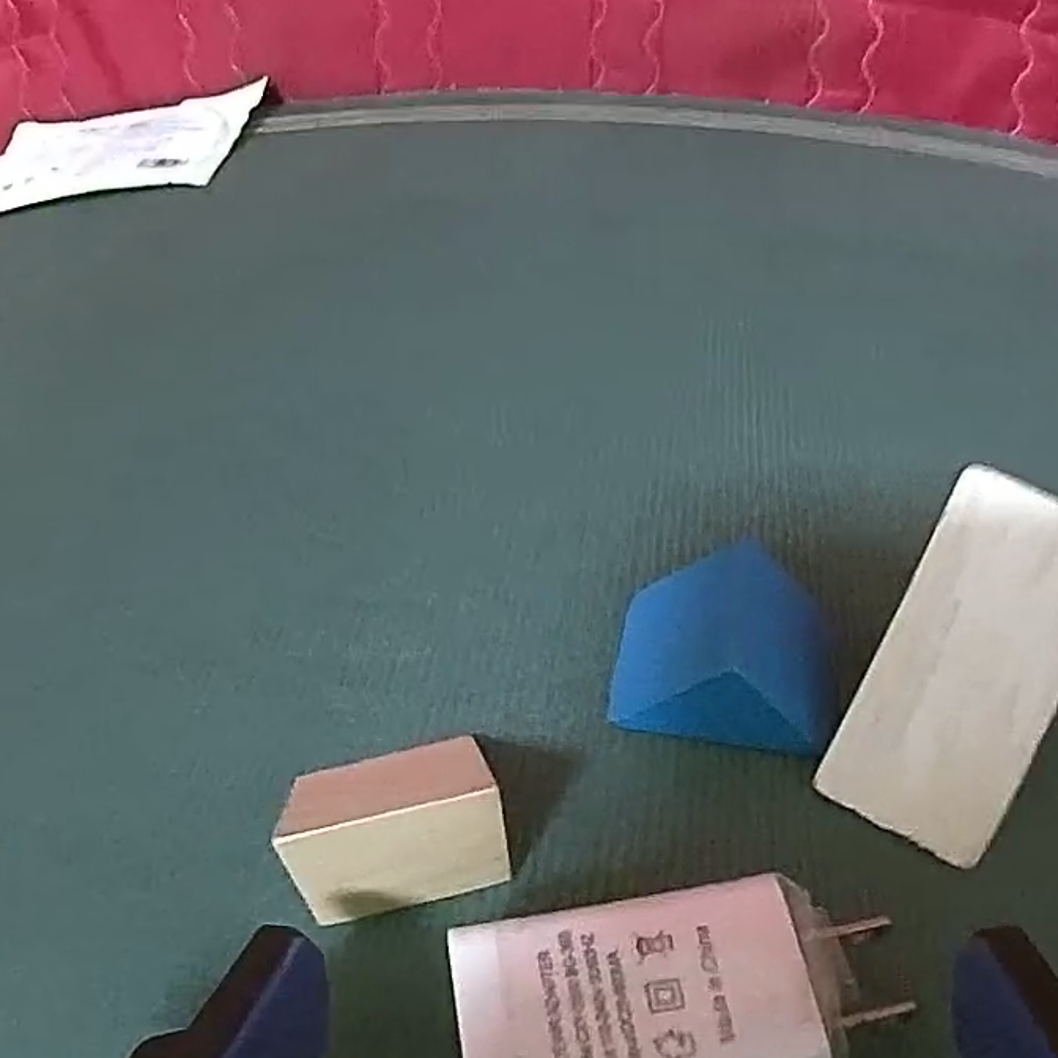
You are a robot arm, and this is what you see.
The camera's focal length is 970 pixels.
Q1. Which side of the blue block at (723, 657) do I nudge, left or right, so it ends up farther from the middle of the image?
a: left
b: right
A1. a: left

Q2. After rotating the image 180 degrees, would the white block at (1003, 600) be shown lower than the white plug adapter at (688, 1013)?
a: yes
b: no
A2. a: yes

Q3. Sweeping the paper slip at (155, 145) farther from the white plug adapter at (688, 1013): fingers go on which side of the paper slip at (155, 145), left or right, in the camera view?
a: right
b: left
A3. a: right

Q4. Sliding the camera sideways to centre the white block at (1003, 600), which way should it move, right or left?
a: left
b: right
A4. b: right

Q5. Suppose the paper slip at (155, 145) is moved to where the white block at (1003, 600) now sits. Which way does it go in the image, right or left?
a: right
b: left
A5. a: right

